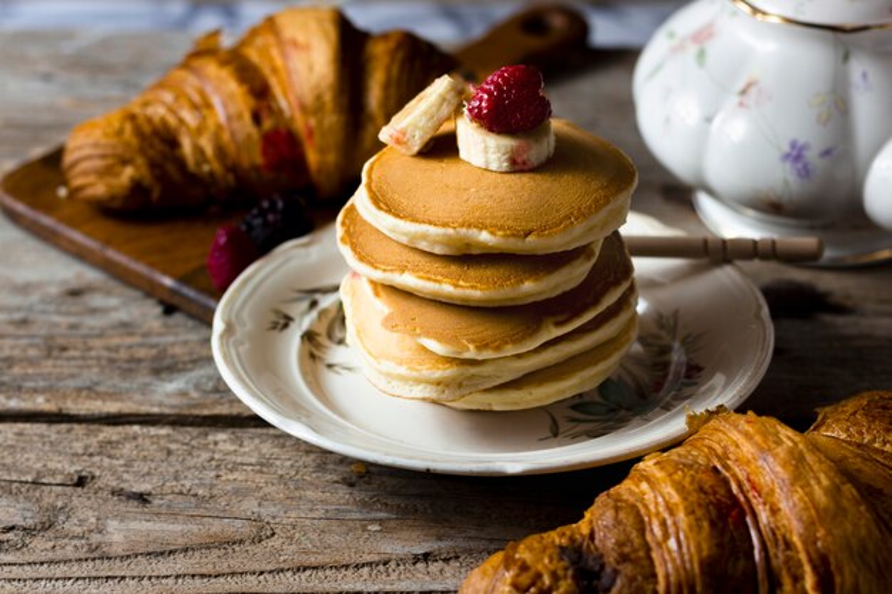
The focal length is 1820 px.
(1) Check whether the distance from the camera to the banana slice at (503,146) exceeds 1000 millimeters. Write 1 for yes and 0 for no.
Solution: 0
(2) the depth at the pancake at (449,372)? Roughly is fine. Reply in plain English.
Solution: From the viewpoint of this photo, the pancake at (449,372) is 546 millimeters away.
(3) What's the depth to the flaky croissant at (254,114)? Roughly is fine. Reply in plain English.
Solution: The flaky croissant at (254,114) has a depth from the camera of 737 millimeters.
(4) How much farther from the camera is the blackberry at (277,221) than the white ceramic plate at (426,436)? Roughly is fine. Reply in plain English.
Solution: The camera's distance to the blackberry at (277,221) is greater than its distance to the white ceramic plate at (426,436) by 125 millimeters.
